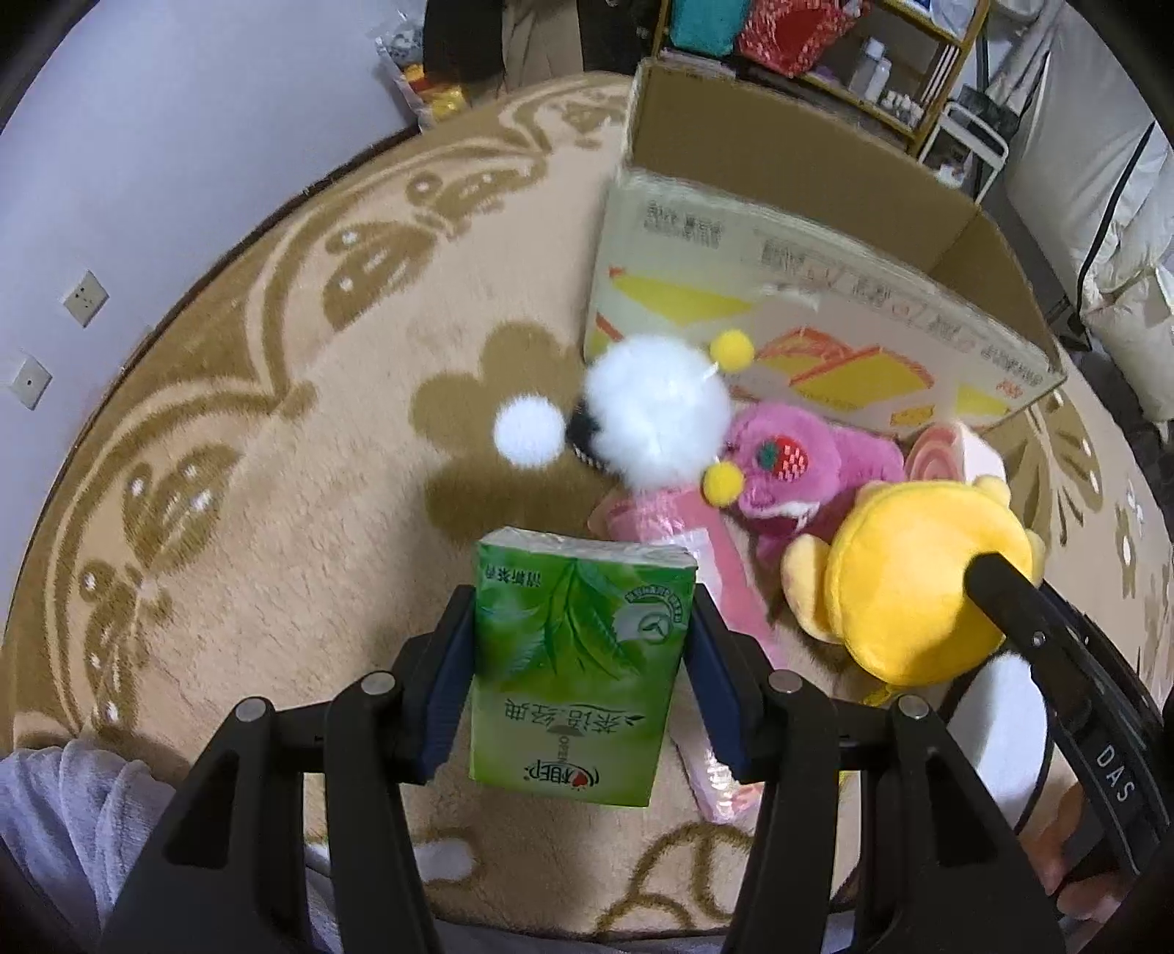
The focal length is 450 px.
The white pompom at <527, 428> measures 0.03 m across.
As the crow flies, the yellow plush at <882, 591> to the green soft pack at <580, 624> is 0.11 m.
A string stretched from the white pompom at <527, 428> to the pink plush at <805, 468> would measure 0.12 m.
